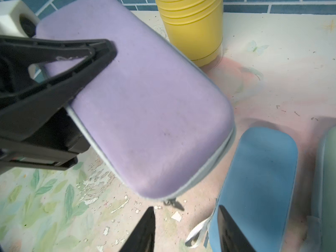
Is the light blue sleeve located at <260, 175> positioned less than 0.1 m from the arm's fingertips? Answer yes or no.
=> No
